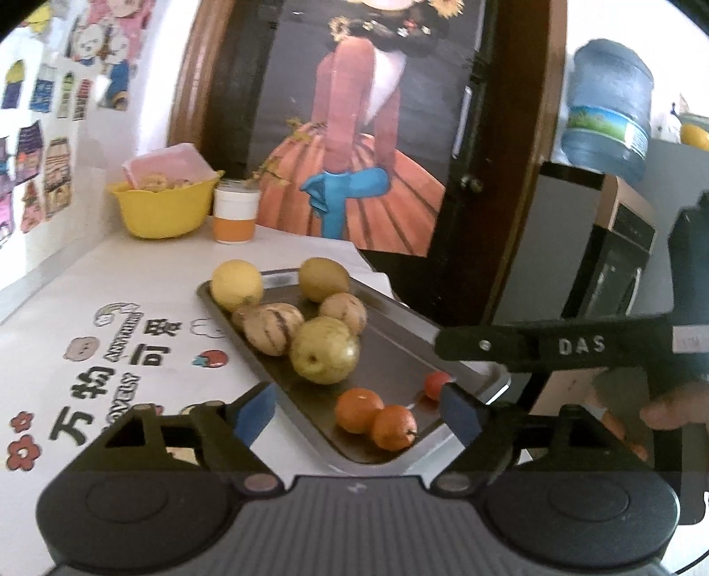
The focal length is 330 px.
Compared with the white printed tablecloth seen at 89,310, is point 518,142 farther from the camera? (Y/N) Y.
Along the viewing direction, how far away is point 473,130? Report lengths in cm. 89.5
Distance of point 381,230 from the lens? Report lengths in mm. 977
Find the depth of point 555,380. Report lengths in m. 0.710
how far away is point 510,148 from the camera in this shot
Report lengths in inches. 32.3
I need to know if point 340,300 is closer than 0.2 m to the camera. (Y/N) N.
